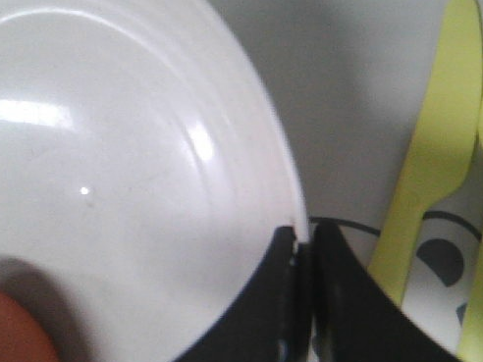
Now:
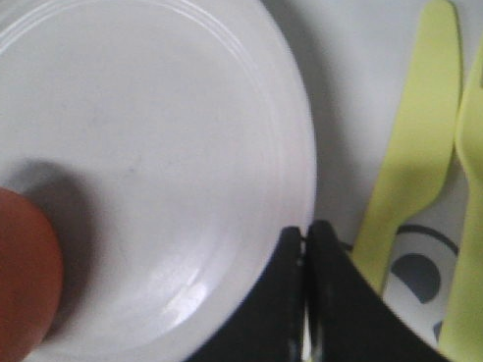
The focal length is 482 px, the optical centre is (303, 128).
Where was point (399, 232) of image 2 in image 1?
[423, 219]
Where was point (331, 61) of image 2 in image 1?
[355, 55]
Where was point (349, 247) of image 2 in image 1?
[377, 232]
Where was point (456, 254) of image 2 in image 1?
[478, 239]
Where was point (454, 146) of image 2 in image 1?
[477, 136]
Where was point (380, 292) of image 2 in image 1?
[404, 279]
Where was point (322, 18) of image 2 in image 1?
[347, 13]
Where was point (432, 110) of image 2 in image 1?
[455, 102]
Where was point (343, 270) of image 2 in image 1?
on the gripper
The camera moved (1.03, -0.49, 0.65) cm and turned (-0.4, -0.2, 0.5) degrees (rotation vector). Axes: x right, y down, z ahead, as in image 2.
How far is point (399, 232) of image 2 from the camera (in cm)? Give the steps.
Match in image 1: (423, 219)
Lens distortion: small
Corrected for the turn = (423, 219) rotated by (0.4, 0.2, -0.5) degrees = (425, 215)
Shift in x = 425 − 399 = 26 px
Pixels from centre = 425 − 303 = 122 px
Depth = (focal length × move right − pixels from centre × move ahead) ÷ shift = (482 × 1.03 − 122 × 0.65) ÷ 26 = (496.46 − 79.3) ÷ 26 = 417.16 ÷ 26 = 16.0 cm
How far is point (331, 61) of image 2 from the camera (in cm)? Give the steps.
Match in image 1: (355, 55)
Lens distortion: small
Corrected for the turn = (355, 55) rotated by (0.4, 0.2, -0.5) degrees = (356, 51)
Shift in x = 356 − 331 = 25 px
Pixels from centre = 356 − 303 = 53 px
Depth = (focal length × move right − pixels from centre × move ahead) ÷ shift = (482 × 1.03 − 53 × 0.65) ÷ 25 = (496.46 − 34.45) ÷ 25 = 462.01 ÷ 25 = 18.5 cm
